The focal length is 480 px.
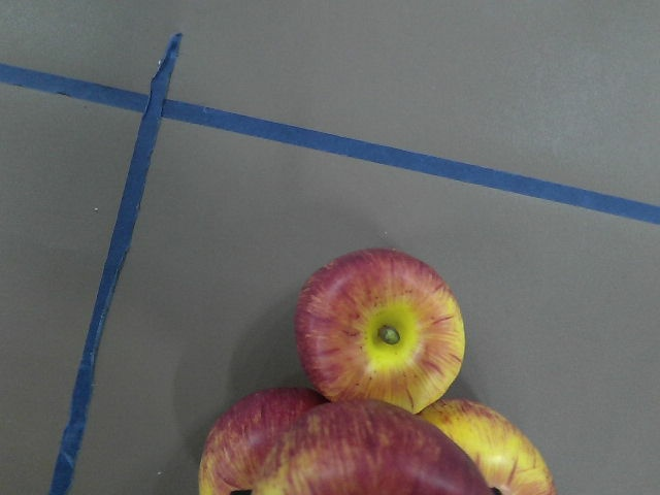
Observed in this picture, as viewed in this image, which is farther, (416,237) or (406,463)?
(416,237)

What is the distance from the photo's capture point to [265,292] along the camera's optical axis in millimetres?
241

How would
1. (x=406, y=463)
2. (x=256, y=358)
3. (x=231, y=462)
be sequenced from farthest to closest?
(x=256, y=358) → (x=231, y=462) → (x=406, y=463)

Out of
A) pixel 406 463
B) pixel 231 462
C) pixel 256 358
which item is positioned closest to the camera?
pixel 406 463

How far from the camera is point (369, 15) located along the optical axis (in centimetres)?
25.5

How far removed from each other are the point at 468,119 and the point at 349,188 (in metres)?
0.074

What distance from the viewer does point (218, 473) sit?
0.597 feet

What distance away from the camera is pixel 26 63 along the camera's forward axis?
24.6 cm

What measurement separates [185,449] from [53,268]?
11.0 centimetres

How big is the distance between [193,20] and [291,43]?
52 millimetres

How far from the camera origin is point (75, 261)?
238 mm

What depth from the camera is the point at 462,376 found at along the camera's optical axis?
24.2 centimetres

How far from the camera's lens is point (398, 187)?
0.814 feet

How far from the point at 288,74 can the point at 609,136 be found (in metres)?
0.174

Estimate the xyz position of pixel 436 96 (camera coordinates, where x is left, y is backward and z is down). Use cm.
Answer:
(-5.6, -25.3, -8.1)

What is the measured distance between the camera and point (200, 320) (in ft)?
0.782

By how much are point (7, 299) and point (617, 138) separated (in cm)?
32.4

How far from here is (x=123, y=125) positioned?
0.801 feet

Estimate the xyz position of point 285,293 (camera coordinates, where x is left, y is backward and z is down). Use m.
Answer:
(0.023, -0.241, 0.022)

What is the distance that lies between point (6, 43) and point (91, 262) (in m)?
0.123

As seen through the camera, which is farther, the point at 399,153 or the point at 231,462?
the point at 399,153

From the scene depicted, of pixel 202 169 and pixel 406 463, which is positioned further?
pixel 202 169

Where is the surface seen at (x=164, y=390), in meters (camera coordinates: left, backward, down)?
(0.081, -0.235, 0.069)
